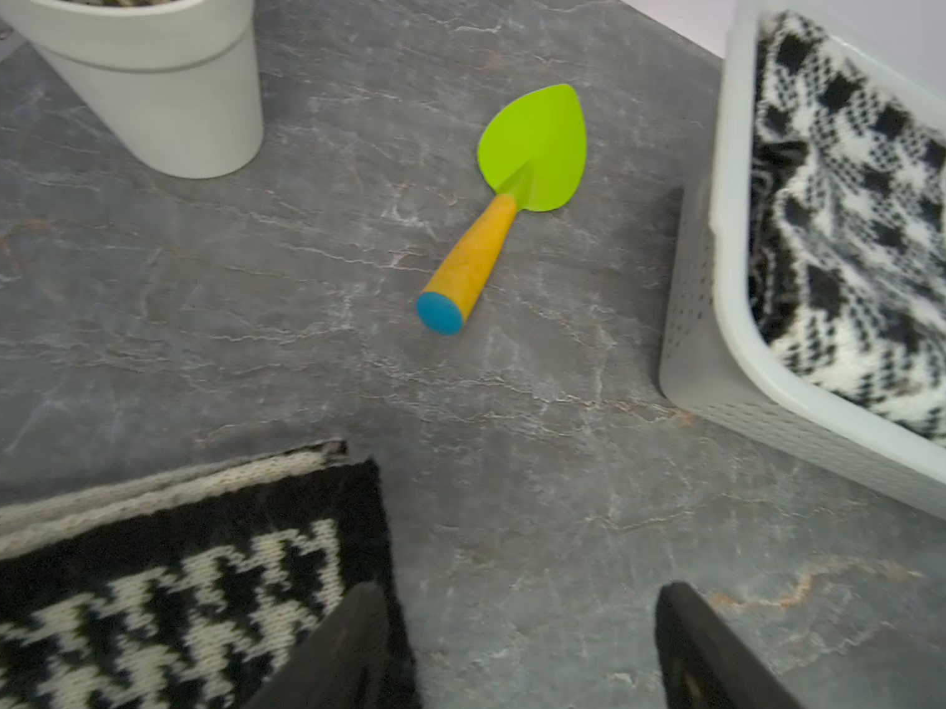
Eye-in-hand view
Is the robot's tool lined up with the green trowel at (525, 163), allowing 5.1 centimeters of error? no
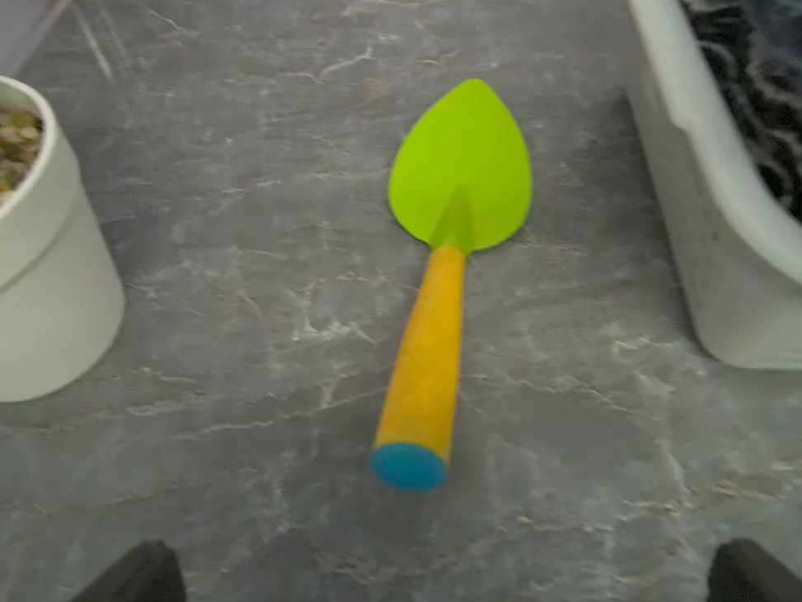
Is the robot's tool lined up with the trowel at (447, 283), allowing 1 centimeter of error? no
